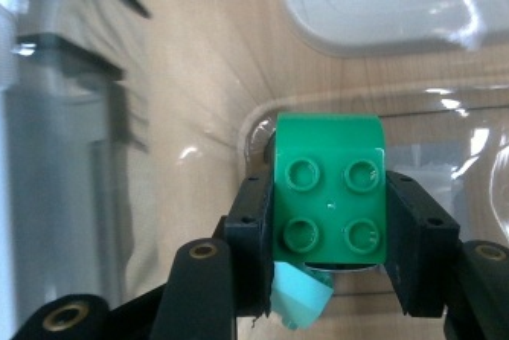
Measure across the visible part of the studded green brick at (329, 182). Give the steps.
Physical span ≈ 4.9 cm
Opposite edges: (329, 115), (329, 263)
Apparent span = 263 - 115 = 148 px
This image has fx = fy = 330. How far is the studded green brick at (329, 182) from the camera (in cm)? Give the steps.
Depth = focal length × physical span / apparent span = 330 × 4.9 / 148 = 10.9 cm
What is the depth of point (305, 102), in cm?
19.2
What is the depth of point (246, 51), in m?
0.195
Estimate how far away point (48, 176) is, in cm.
8.5
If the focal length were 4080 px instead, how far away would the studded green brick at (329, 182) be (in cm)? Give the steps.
Depth = focal length × physical span / apparent span = 4080 × 4.9 / 148 = 135.1 cm
